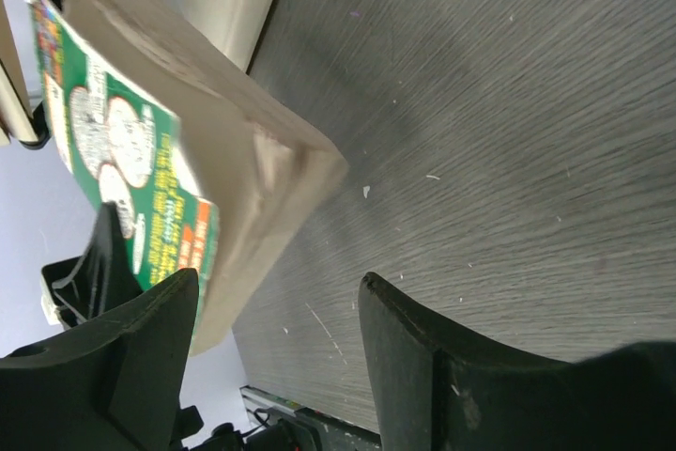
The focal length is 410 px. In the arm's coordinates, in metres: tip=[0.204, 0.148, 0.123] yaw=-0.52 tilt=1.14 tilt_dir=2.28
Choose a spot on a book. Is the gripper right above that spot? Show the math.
Book: pixel (182, 146)
Where the gripper would land: (497, 211)
Error right in the picture ~ -0.047 m
Error up in the picture ~ 0.039 m
Picture right, in the arm's axes = (cos(yaw), sin(yaw)) = (cos(-0.52), sin(-0.52)) = (0.868, -0.497)
Picture up, in the arm's axes = (-sin(yaw), cos(yaw)) = (0.497, 0.868)
Move = error right * picture right + error up * picture up = -0.047 * (0.868, -0.497) + 0.039 * (0.497, 0.868) = (-0.021, 0.057) m
New position = tip + move = (0.204, 0.148) + (-0.021, 0.057) = (0.183, 0.205) m
Length of the move = sqrt((-0.021)**2 + 0.057**2) = 0.061 m
Lined up (within 0.02 m)? 0.061 >= 0.02, so no
